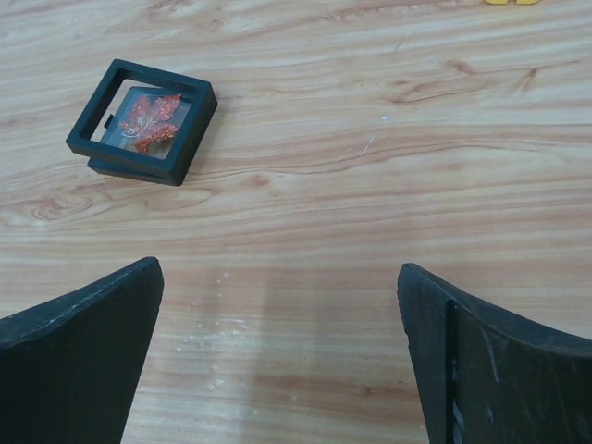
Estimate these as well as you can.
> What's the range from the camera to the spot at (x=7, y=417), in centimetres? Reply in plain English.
The depth of the spot at (x=7, y=417) is 7.0 cm.
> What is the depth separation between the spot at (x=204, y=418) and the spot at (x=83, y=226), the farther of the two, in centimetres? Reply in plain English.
The spot at (x=83, y=226) sits deeper in the scene than the spot at (x=204, y=418), by 6.6 cm.
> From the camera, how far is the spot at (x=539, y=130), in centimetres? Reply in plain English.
The depth of the spot at (x=539, y=130) is 21.2 cm.
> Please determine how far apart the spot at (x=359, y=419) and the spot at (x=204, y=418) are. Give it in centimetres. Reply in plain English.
The vector from the spot at (x=359, y=419) to the spot at (x=204, y=418) has a length of 7.1 cm.
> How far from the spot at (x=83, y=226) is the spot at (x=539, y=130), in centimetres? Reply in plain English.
The distance from the spot at (x=539, y=130) to the spot at (x=83, y=226) is 27.4 cm.
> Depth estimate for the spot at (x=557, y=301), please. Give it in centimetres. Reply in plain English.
The camera is separated from the spot at (x=557, y=301) by 17.4 cm.
